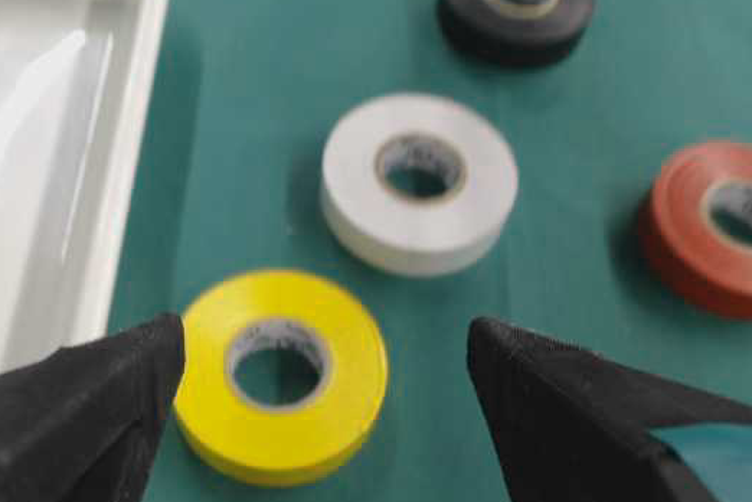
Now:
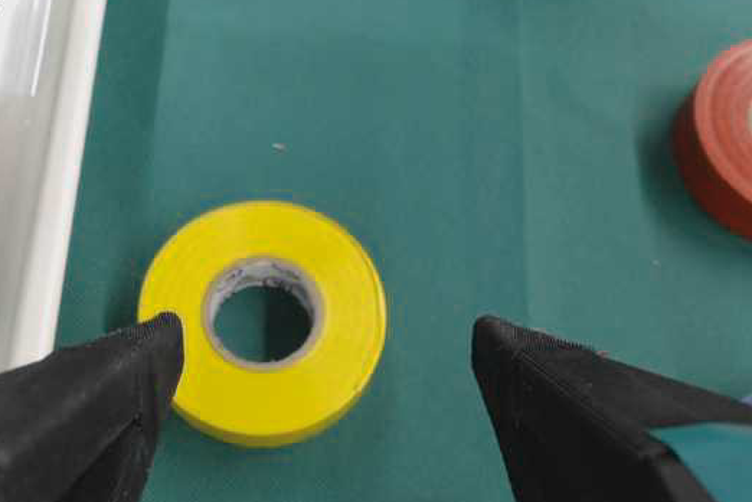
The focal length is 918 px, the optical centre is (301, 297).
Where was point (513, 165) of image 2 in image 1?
[497, 248]
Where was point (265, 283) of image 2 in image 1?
[279, 344]
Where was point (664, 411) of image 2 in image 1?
on the gripper
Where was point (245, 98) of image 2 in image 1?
[262, 191]
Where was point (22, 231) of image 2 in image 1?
[66, 297]
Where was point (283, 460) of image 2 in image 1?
[294, 499]
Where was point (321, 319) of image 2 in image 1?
[329, 369]
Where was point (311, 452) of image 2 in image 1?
[321, 491]
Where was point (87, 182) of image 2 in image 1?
[123, 259]
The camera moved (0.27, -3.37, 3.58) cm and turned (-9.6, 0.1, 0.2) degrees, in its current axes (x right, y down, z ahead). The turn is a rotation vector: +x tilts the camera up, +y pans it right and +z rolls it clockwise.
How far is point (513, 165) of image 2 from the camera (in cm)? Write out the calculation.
In image 1: (497, 248)
Lens distortion: small
With the camera's turn undone = (497, 248) rotated by (9.6, -0.1, -0.2) degrees = (499, 90)
Disparity in y = 90 - 165 = -75 px
Pixels from centre = 90 - 297 = -207 px
Depth = (focal length * move down - pixels from centre * move ahead) / disparity = (918 * (-3.37) - (-207) * 3.58) / (-75) = (-3093.66 - (-741.06)) / (-75) = -2352.6 / (-75) = 31.4 cm
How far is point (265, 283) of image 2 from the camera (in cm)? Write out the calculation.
In image 1: (279, 344)
Lens distortion: small
With the camera's turn undone = (279, 344) rotated by (9.6, -0.1, -0.2) degrees = (277, 190)
Disparity in y = 190 - 283 = -93 px
Pixels from centre = 190 - 297 = -107 px
Depth = (focal length * move down - pixels from centre * move ahead) / disparity = (918 * (-3.37) - (-107) * 3.58) / (-93) = (-3093.66 - (-383.06)) / (-93) = -2710.6 / (-93) = 29.1 cm
